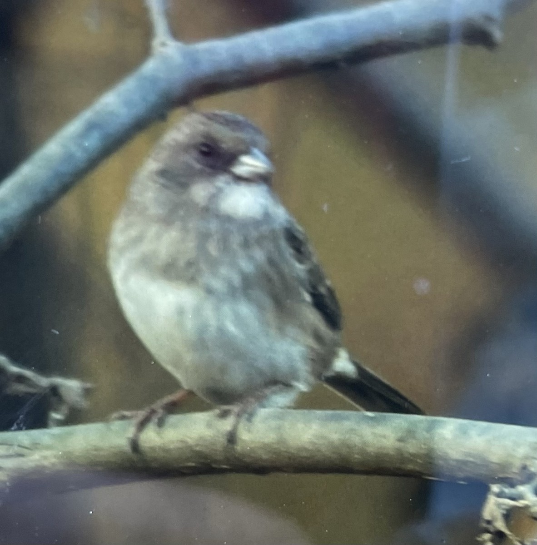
Let me know the depth of the small gray bird located at (x=228, y=278).
27.1 centimeters

What's the small gray bird located at (x=228, y=278)'s width?
5.3 centimeters

